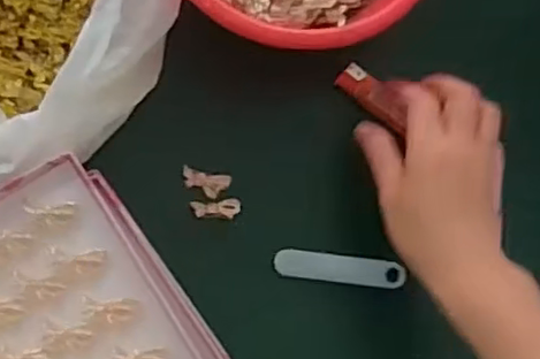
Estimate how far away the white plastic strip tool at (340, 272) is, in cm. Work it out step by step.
Edge pixels: (273, 261), (407, 277)
True size across the line of sight ≈ 9.1 cm
Apparent size = sqrt((407 - 273)^2 + (277 - 261)^2) = 135 px
Focal length ≈ 700 px
Depth = focal length * true size / apparent size = 700 * 9.1 / 135 = 47.2 cm
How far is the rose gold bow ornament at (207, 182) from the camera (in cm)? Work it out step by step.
Edge pixels: (182, 174), (230, 185)
True size across the line of sight ≈ 3.4 cm
Apparent size = sqrt((230 - 182)^2 + (185 - 174)^2) = 49 px
Depth = focal length * true size / apparent size = 700 * 3.4 / 49 = 48.6 cm
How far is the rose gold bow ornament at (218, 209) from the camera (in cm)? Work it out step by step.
Edge pixels: (191, 209), (241, 209)
True size across the line of sight ≈ 3.4 cm
Apparent size = 241 - 191 = 50 px
Depth = focal length * true size / apparent size = 700 * 3.4 / 50 = 47.6 cm
